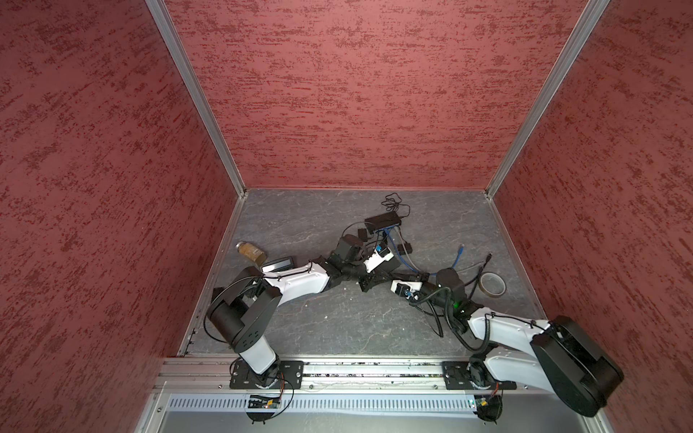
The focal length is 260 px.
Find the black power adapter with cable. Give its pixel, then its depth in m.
(392, 201), 1.192 m
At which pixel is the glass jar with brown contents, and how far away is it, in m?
(255, 254), 0.955 m
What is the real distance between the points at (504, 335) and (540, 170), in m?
0.684
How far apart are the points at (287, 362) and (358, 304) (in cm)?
27.4
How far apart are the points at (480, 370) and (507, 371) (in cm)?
7.9
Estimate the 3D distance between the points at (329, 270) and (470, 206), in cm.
80.6
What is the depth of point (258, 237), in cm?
106.5
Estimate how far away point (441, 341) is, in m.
0.822
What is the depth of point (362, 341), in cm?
81.8
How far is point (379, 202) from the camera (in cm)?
119.9
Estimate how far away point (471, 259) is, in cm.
101.2
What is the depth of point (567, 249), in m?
0.832
